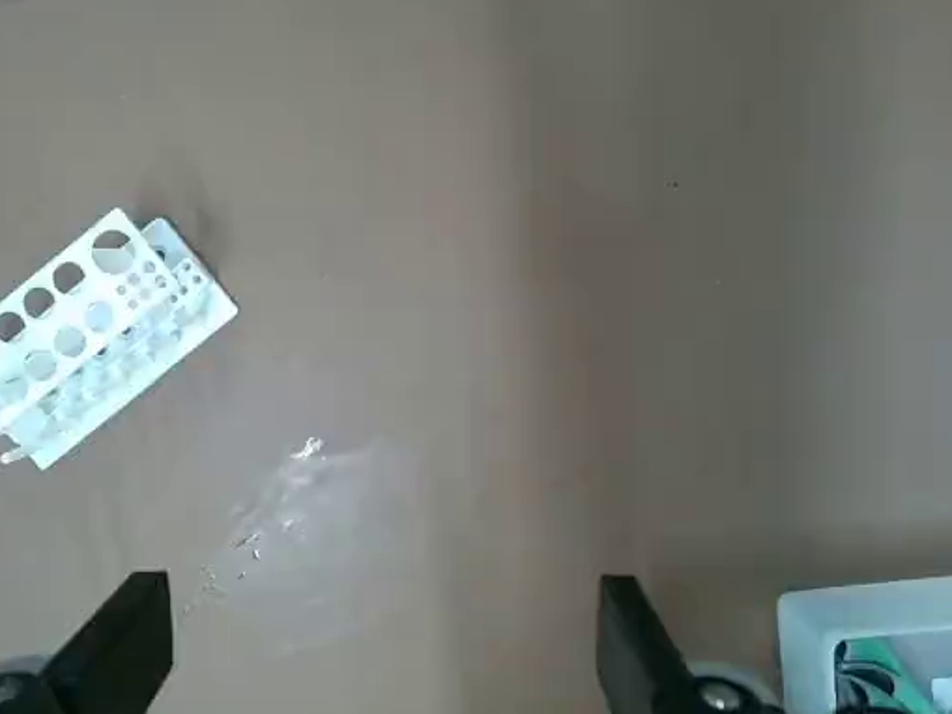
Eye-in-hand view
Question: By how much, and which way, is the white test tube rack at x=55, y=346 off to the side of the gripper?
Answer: left 10.2 inches

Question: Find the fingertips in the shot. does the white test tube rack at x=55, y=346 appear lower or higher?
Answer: higher

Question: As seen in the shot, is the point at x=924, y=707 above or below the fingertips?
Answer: below

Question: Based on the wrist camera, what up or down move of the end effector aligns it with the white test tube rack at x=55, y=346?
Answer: up 0.3 inches

